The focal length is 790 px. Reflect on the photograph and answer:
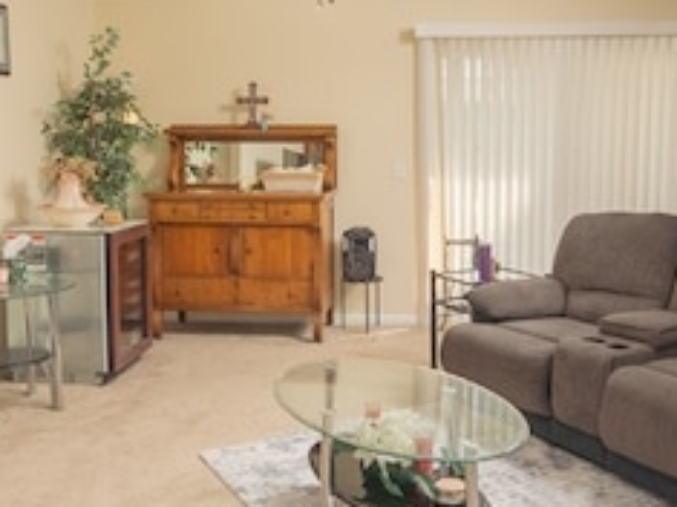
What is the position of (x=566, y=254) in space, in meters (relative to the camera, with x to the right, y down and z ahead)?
(1.15, 0.00, 4.02)

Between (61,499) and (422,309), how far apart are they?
312 centimetres

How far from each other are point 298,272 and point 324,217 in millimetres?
400

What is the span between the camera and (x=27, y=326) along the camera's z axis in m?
4.23

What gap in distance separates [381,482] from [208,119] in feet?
11.6

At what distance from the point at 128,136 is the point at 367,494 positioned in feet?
9.74

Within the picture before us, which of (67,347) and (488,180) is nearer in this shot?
(67,347)

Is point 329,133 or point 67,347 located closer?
point 67,347

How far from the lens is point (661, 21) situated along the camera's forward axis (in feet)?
16.8

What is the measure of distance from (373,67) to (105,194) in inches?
76.6

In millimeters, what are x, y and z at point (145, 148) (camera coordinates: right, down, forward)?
(-1330, -728, 5415)

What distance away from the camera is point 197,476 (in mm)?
3073

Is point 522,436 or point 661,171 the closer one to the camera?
point 522,436

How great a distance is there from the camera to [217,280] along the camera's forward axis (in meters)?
5.04

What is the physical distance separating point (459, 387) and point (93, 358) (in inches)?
86.2

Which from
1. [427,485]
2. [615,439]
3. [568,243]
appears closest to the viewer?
[427,485]

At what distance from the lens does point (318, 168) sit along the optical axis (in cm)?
506

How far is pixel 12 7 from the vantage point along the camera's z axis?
4.31 metres

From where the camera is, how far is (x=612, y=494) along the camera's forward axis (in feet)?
9.47

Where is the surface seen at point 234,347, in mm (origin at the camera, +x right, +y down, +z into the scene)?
(-649, 576, 4935)

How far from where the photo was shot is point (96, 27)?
5414mm

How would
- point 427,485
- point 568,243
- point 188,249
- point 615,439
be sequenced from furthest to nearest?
1. point 188,249
2. point 568,243
3. point 615,439
4. point 427,485

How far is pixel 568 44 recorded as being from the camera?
5.19 meters
